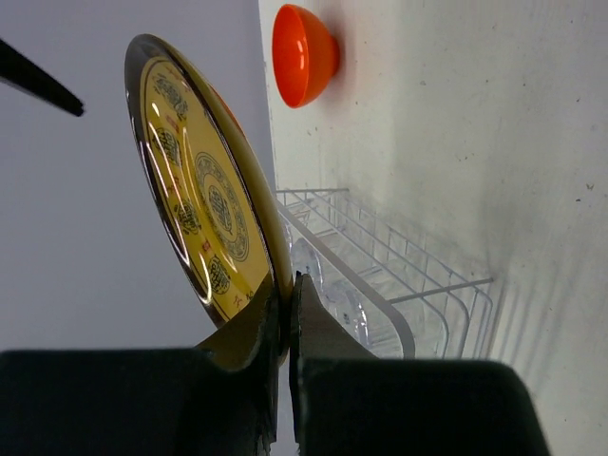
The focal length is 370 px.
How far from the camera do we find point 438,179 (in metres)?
0.330

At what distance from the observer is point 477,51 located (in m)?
0.264

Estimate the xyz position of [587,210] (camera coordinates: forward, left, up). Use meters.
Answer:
(0.220, -0.167, 0.012)

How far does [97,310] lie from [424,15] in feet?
2.483

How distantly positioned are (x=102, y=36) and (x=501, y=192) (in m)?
0.620

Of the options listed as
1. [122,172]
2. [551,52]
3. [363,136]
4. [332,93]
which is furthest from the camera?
[122,172]

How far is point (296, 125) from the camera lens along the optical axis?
1.954 feet

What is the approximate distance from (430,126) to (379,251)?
0.569 ft

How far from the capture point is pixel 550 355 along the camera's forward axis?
26.5 cm

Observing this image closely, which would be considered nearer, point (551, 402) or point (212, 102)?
point (212, 102)

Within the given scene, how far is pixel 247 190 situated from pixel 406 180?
29.3 cm

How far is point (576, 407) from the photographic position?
25.6cm

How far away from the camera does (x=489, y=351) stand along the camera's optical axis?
319mm

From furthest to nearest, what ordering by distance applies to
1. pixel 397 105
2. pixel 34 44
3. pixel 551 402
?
pixel 34 44, pixel 397 105, pixel 551 402

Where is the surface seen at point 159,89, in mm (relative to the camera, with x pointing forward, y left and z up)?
(164, 68, 63)

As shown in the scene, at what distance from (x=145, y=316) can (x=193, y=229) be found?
664 mm

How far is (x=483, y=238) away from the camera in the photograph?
0.298 metres

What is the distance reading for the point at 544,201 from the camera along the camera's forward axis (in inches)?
9.58

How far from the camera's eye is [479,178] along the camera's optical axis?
0.289 meters

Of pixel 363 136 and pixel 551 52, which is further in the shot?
pixel 363 136

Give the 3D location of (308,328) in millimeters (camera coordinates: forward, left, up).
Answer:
(86, 0, -22)

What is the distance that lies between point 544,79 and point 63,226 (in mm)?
728

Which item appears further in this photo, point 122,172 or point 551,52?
point 122,172
